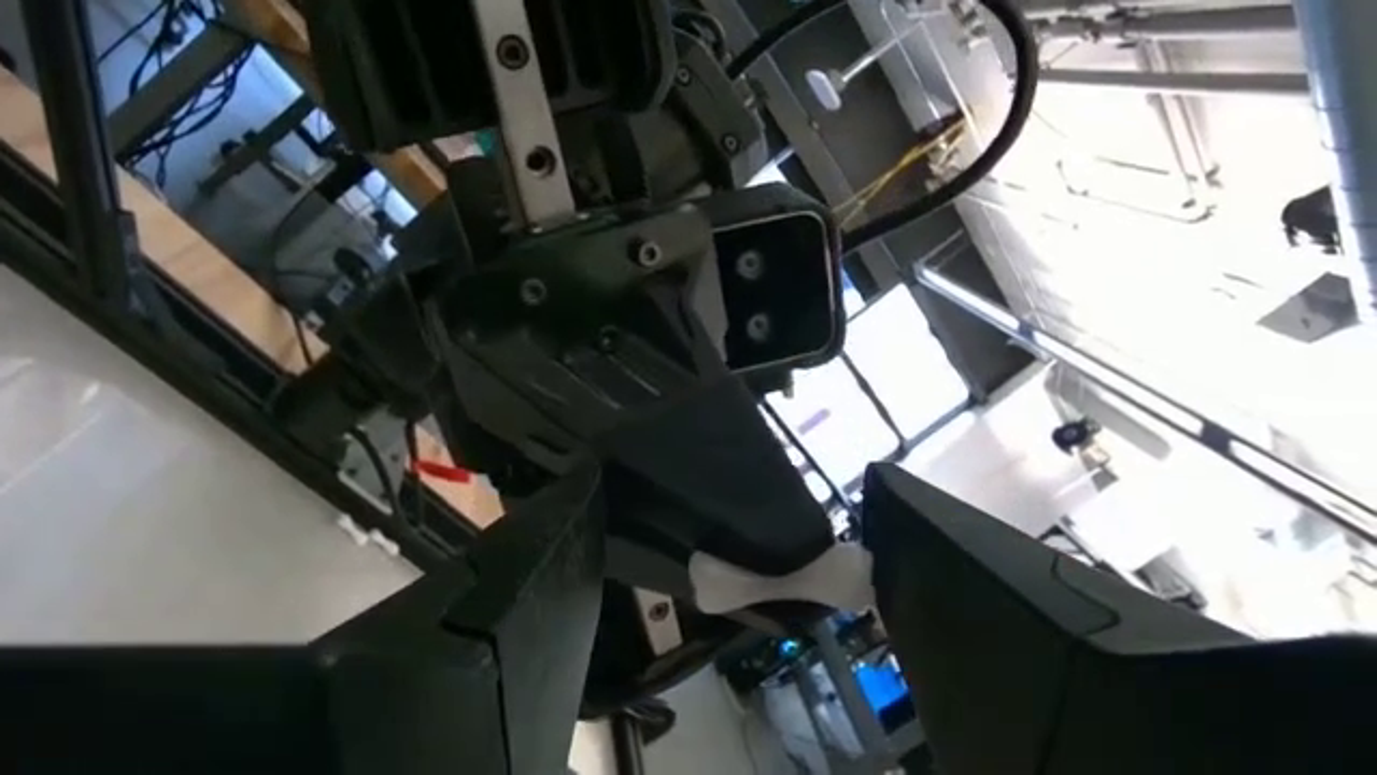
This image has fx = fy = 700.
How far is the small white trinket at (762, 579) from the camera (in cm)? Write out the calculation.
Real span ≈ 2.6 cm
Edge pixels: (689, 579), (870, 579)
Span in pixels = 870 - 689 = 181 px
Depth = focal length · real span / span in pixels = 700 · 2.6 / 181 = 10.1 cm
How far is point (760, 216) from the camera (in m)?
0.19
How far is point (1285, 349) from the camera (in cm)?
296.9
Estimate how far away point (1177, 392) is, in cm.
380.7
